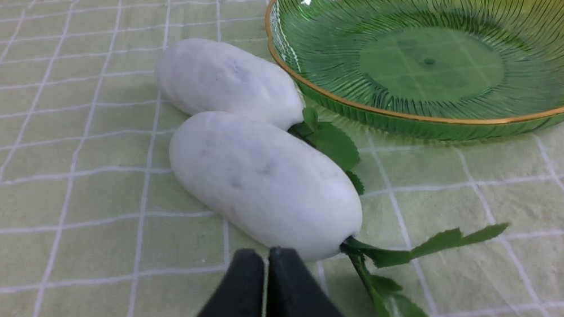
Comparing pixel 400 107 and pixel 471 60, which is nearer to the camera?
pixel 400 107

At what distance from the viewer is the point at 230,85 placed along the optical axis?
30.5 cm

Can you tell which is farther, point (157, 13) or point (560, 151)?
point (157, 13)

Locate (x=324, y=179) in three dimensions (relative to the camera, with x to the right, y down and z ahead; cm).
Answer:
(2.0, 1.0, 24.4)

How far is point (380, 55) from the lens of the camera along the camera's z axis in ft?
1.321

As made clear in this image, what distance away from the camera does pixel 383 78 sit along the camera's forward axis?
37.9 cm

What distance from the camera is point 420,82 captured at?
1.227 ft

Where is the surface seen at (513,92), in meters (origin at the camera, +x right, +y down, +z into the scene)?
(0.157, -0.045, 0.359)

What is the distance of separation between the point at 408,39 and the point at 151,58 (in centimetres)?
21.0

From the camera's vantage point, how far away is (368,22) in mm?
435

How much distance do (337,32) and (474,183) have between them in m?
0.185

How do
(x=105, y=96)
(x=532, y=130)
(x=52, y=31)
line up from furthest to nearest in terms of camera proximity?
(x=52, y=31) > (x=105, y=96) > (x=532, y=130)

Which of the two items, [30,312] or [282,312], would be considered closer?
[282,312]

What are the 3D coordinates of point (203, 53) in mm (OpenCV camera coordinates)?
(-51, -68, 327)

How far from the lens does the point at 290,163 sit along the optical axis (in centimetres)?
24.8

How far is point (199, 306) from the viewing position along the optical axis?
24.5 centimetres

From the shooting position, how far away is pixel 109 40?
1.457 feet

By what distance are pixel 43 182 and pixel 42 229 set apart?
0.134ft

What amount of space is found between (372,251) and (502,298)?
0.207 ft

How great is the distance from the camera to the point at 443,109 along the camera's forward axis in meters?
0.350

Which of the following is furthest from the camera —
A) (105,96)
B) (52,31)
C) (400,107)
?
(52,31)

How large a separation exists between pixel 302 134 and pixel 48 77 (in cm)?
22.9

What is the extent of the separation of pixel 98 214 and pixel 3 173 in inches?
3.21
